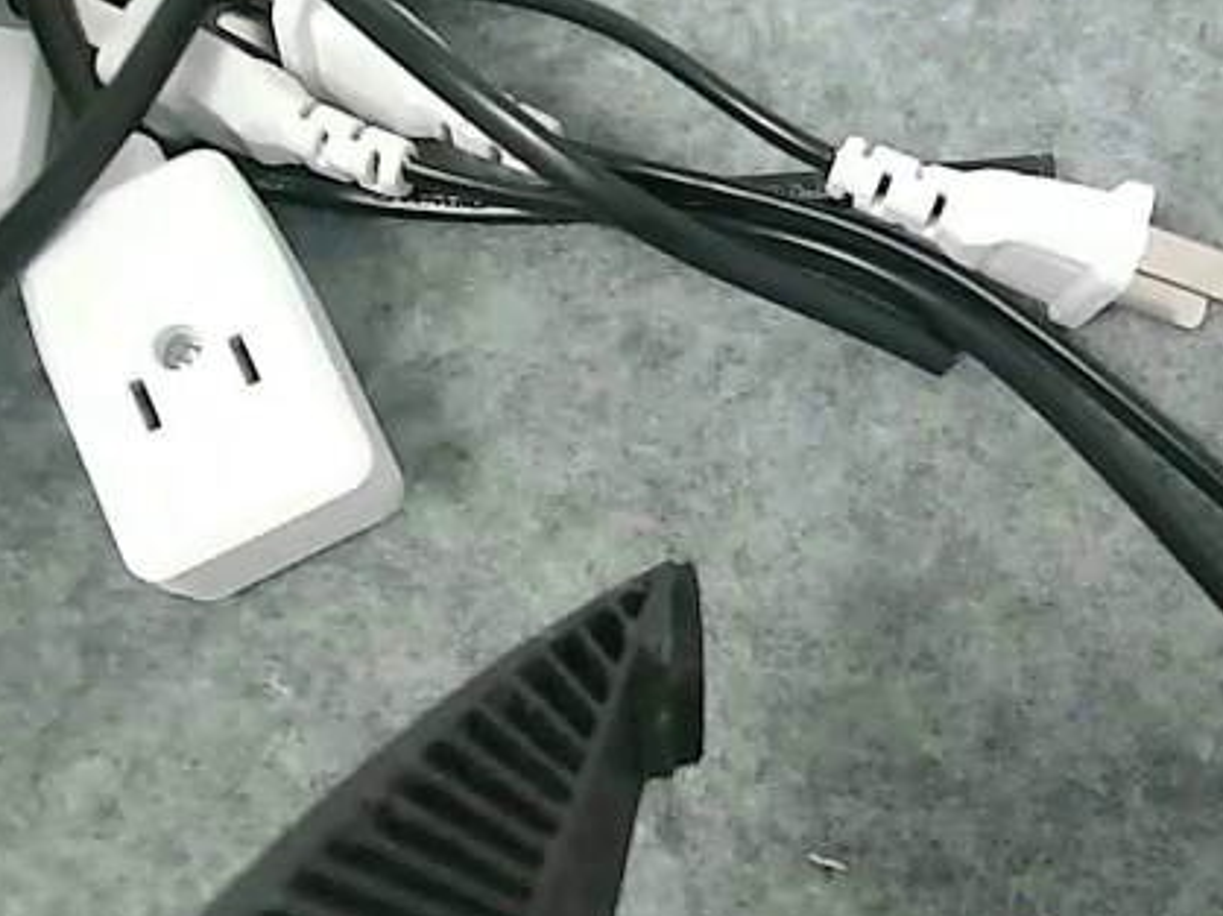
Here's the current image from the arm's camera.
How much length does the white socket block have?
(A) 1.1 inches
(B) 2.0 inches
(B)

What is the depth value of the white socket block?
(A) 3.3 inches
(B) 6.0 inches
(B)

Quick one: depth of the loose two-prong plug?
(A) 9.7 inches
(B) 6.5 inches
(C) 14.4 inches
(B)

